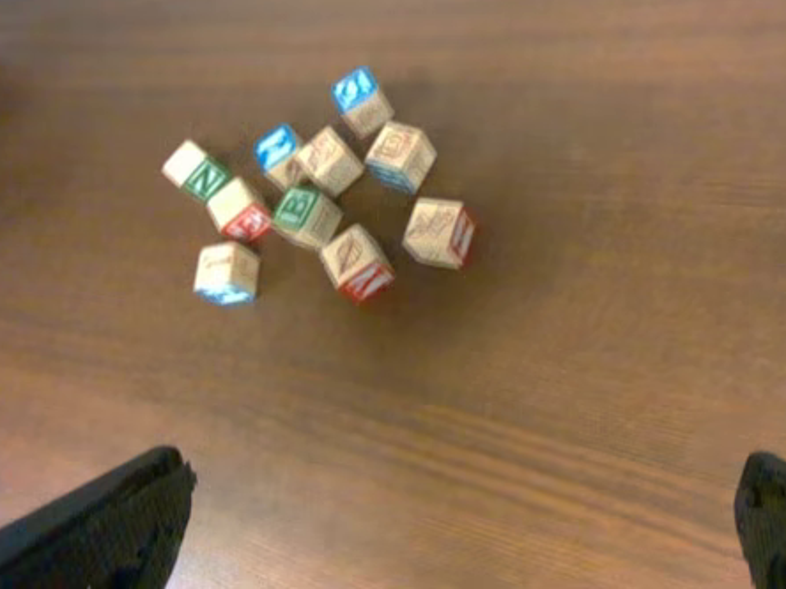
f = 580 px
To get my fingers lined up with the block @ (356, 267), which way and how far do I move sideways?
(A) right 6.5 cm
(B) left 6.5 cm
B
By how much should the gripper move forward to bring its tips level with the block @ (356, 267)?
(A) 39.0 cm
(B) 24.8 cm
B
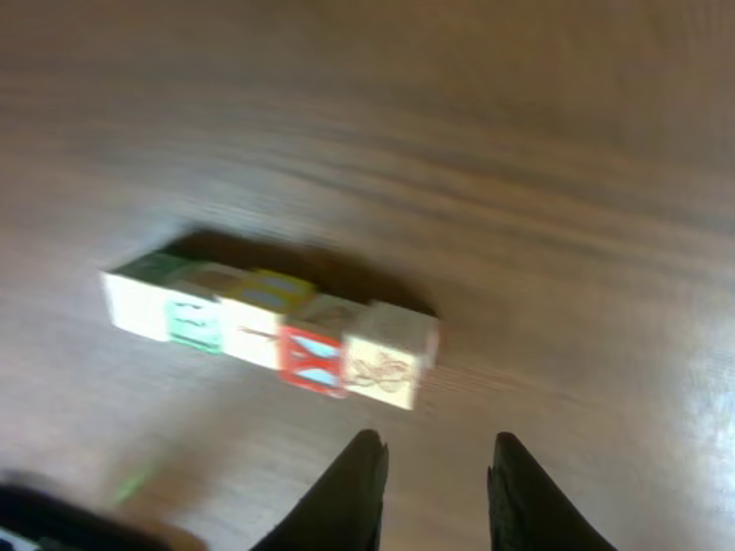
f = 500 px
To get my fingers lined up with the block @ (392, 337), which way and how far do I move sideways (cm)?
Left 1.7 cm
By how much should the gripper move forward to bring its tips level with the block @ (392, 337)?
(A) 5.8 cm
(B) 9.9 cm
B
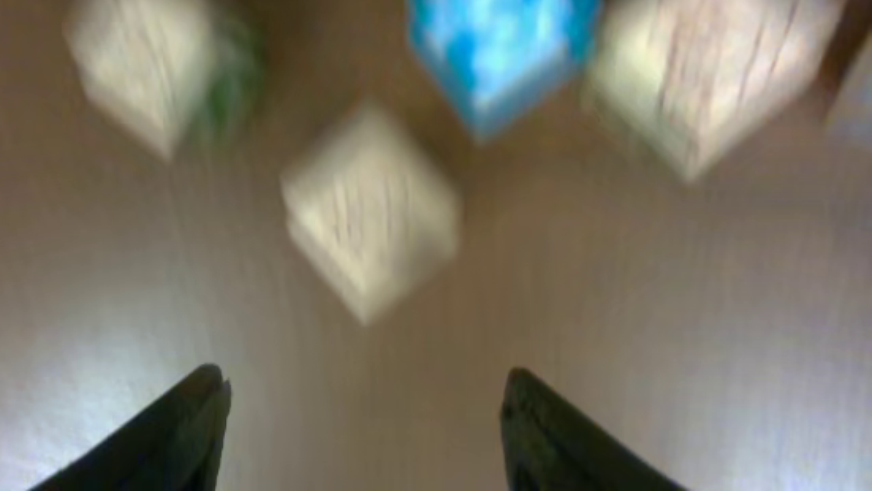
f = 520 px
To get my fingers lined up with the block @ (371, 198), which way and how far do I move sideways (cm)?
Right 0.2 cm
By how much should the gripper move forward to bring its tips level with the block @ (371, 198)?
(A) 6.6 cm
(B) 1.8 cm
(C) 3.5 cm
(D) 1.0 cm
C
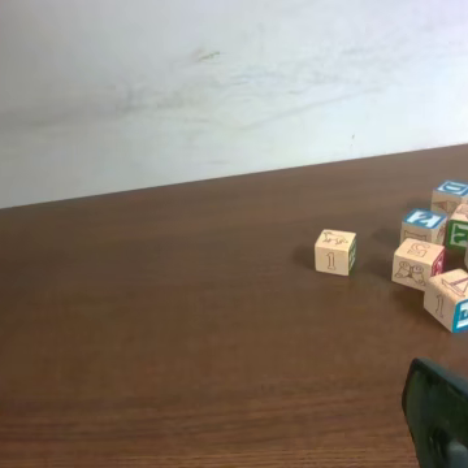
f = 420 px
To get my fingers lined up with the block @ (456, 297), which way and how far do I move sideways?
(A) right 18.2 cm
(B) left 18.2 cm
A
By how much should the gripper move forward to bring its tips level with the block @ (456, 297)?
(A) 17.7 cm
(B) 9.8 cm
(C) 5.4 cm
A
